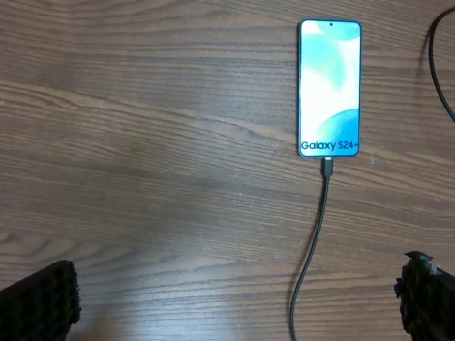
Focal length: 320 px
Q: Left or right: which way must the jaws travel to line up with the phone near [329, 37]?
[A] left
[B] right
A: [B]
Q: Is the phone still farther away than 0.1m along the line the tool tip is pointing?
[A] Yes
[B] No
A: [A]
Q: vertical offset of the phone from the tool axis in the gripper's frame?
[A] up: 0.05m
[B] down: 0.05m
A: [A]
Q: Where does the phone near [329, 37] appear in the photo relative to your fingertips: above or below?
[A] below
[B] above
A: [B]
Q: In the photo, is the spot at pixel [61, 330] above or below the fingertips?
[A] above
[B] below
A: [B]
